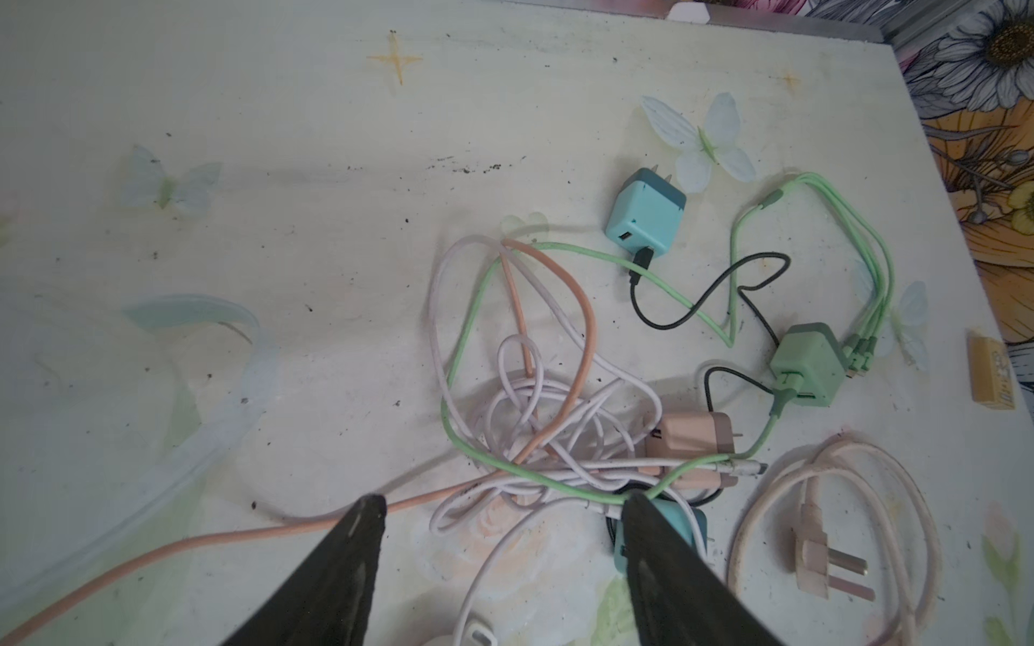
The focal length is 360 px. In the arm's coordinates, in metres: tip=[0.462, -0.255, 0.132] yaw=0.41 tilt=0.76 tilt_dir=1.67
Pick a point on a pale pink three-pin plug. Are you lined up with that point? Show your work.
Pale pink three-pin plug: pixel (823, 553)
Where the gripper would land if it went straight down: (443, 462)
Error right in the image ≈ 0.237 m
Error up in the image ≈ -0.058 m
Image right, in the arm's axes = (cos(yaw), sin(yaw)) = (cos(0.41), sin(0.41)) = (0.917, 0.399)
Image up, in the arm's axes = (-sin(yaw), cos(yaw)) = (-0.399, 0.917)
Move = error right × image right + error up × image up = 0.237 × (0.917, 0.399) + (-0.058) × (-0.399, 0.917) = (0.240, 0.041) m
New position = tip + move = (0.462, -0.255) + (0.240, 0.041) = (0.702, -0.214) m
Length of the move = √(0.240² + 0.041²) = 0.243 m
Lined up (within 0.02 m)? 0.243 ≥ 0.02, so no
